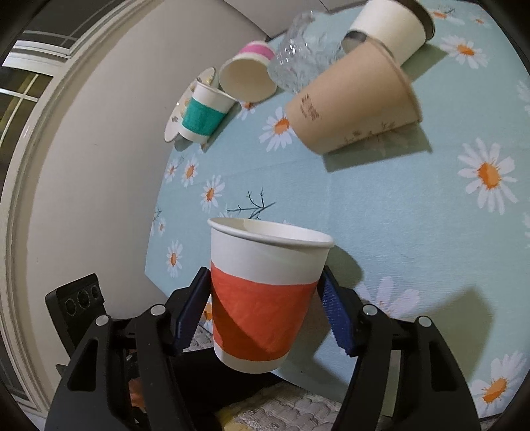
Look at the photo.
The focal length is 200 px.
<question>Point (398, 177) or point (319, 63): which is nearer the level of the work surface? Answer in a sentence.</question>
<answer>Point (398, 177) is lower.</answer>
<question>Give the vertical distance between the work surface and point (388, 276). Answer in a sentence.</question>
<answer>It's 0.0 inches up.</answer>
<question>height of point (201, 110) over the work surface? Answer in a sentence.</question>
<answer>Its height is 1.9 inches.</answer>
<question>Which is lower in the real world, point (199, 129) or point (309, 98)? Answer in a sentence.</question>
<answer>Point (199, 129) is lower.</answer>
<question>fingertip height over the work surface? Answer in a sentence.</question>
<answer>The tips are 1.6 inches up.</answer>
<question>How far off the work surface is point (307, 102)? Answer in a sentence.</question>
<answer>Its height is 2.1 inches.</answer>
